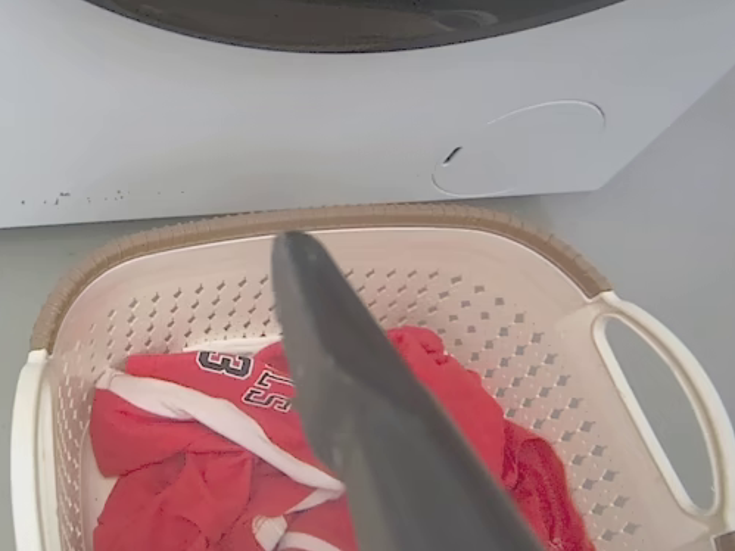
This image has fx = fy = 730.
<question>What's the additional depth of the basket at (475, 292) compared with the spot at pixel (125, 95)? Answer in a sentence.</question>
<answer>The basket at (475, 292) sits 8.3 cm further back.</answer>
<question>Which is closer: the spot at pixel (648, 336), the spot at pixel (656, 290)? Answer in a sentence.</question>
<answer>The closer one is the spot at pixel (648, 336).</answer>
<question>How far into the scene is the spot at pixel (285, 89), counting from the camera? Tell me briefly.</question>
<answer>Approximately 42.0 cm.</answer>
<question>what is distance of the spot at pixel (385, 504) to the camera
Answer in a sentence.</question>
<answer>It's 7.2 cm away.</answer>
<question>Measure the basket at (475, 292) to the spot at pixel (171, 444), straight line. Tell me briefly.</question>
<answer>About 19.9 cm, straight-line.</answer>
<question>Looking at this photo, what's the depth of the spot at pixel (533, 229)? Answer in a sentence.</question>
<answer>That's 43.7 cm.</answer>
